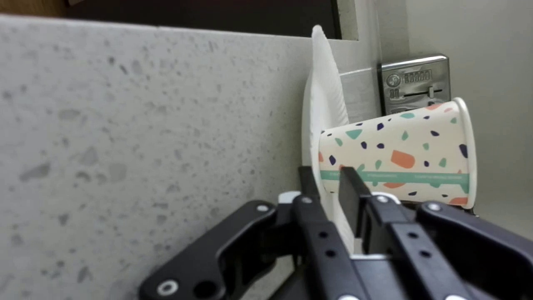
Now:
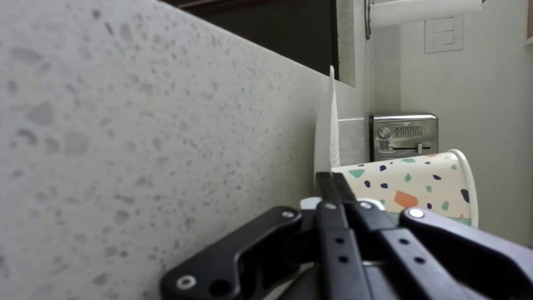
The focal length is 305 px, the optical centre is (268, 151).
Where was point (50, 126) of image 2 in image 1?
[96, 163]
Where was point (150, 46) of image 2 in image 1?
[158, 72]
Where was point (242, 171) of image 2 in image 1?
[253, 156]
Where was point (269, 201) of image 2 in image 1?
[281, 176]
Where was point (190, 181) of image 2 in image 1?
[209, 177]
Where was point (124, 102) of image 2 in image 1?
[146, 127]
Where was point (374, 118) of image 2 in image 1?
[382, 66]
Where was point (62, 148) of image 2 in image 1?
[109, 178]
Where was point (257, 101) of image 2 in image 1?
[258, 88]
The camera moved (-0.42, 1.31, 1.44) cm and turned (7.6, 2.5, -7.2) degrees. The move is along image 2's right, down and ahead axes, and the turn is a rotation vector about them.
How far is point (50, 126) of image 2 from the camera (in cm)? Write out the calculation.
Same point in image 1: (96, 163)
Lens distortion: small
Without the rotation = (96, 163) rotated by (-7.6, -2.5, 7.2) degrees = (74, 181)
Disparity in y = 181 - 126 = 55 px
Pixels from centre = 181 - 151 = 30 px
Depth = (focal length * move down - pixels from centre * move ahead) / disparity = (305 * 1.31 - 30 * 1.44) / 55 = (399.55 - 43.2) / 55 = 356.35 / 55 = 6.5 cm
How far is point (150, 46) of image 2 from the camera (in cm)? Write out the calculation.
Same point in image 1: (158, 72)
Lens distortion: small
Without the rotation = (158, 72) rotated by (-7.6, -2.5, 7.2) degrees = (154, 99)
Disparity in y = 99 - 46 = 53 px
Pixels from centre = 99 - 151 = -52 px
Depth = (focal length * move down - pixels from centre * move ahead) / disparity = (305 * 1.31 - (-52) * 1.44) / 53 = (399.55 - (-74.88)) / 53 = 474.43 / 53 = 9.0 cm
